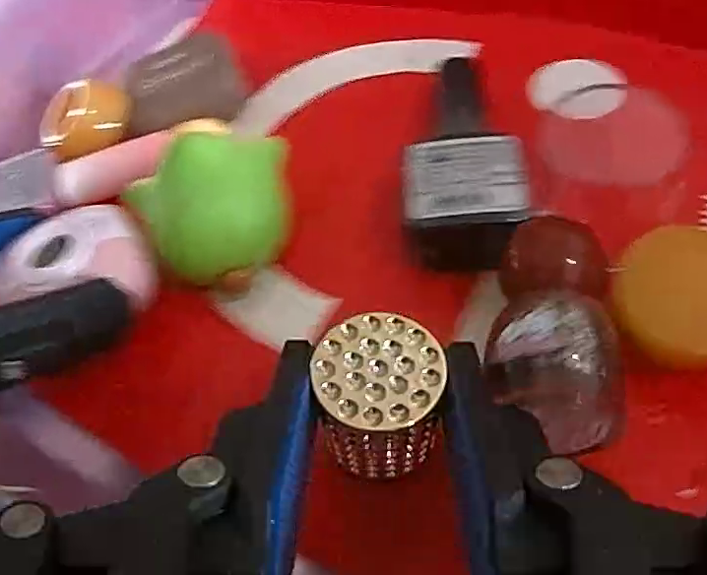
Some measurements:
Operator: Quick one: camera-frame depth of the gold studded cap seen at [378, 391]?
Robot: About 0.111 meters
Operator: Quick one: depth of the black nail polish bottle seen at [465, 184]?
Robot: About 0.154 meters
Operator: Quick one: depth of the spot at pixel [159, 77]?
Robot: About 0.212 meters
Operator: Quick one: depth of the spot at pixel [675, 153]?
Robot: About 0.128 meters
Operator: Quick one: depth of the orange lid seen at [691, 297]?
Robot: About 0.122 meters
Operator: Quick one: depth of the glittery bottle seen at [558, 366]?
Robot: About 0.116 meters
